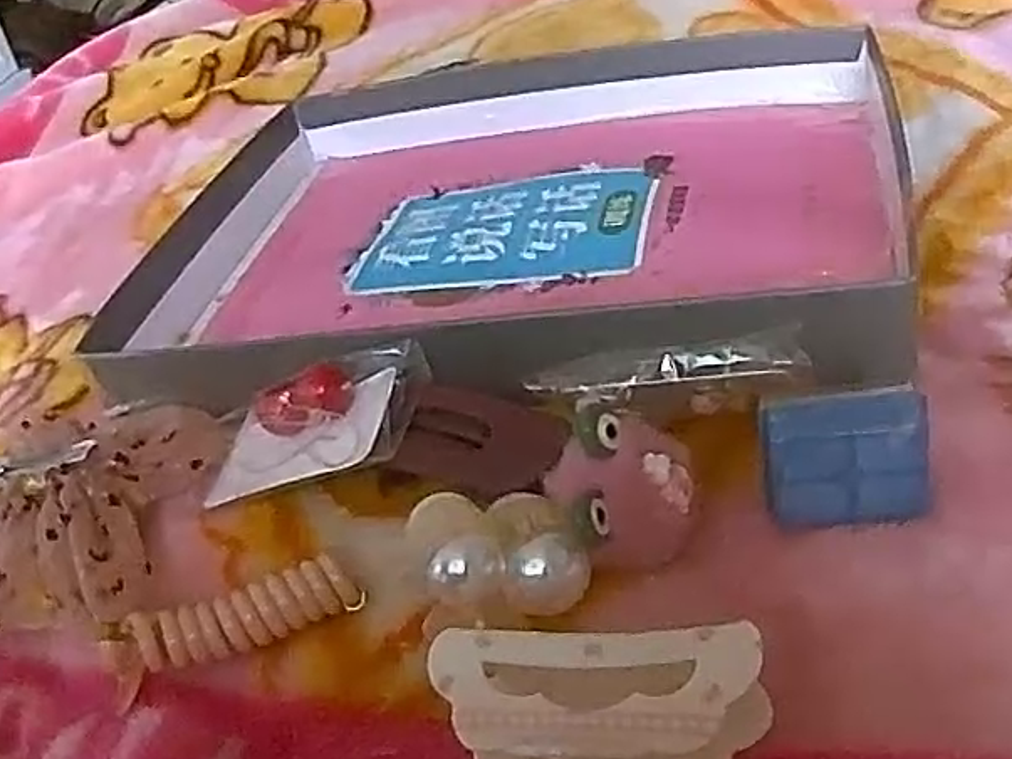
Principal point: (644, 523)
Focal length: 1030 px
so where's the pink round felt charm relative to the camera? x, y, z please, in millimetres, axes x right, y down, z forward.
[0, -6, 263]
